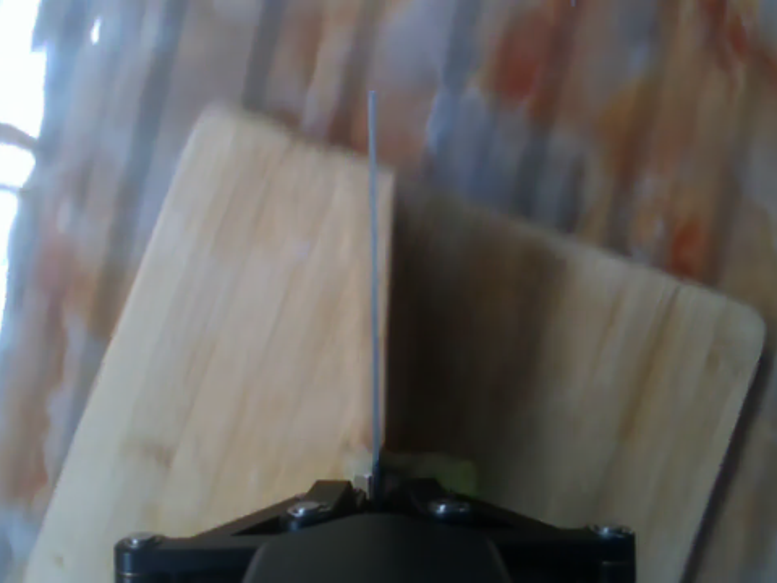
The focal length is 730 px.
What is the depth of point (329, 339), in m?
0.283
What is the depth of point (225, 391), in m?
0.283
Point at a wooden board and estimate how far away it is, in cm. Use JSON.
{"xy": [573, 361], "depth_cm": 28.3}
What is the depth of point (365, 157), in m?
0.302
